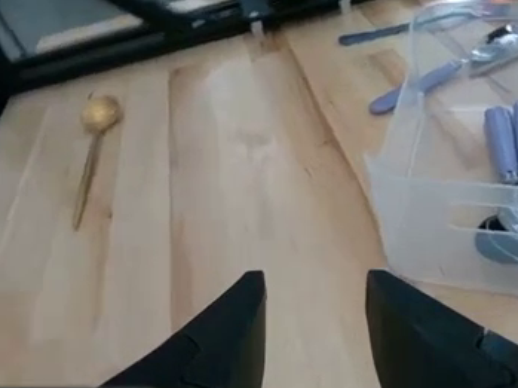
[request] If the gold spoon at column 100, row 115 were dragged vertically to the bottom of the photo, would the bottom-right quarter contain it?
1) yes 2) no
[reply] 2) no
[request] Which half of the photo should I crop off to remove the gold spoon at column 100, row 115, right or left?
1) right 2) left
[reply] 2) left
